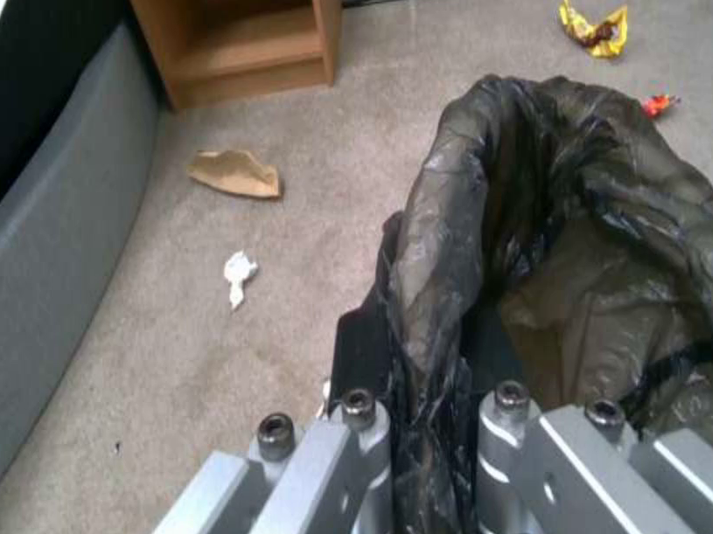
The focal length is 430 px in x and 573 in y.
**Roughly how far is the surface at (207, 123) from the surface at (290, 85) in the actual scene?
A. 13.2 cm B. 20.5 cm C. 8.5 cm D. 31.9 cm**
B

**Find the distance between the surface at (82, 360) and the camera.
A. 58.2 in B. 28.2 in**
B

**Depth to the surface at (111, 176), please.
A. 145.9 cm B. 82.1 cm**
B

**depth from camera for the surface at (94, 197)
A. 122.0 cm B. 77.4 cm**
B

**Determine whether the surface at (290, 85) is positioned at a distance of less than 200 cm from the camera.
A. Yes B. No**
A

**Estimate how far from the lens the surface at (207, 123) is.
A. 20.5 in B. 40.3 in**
B

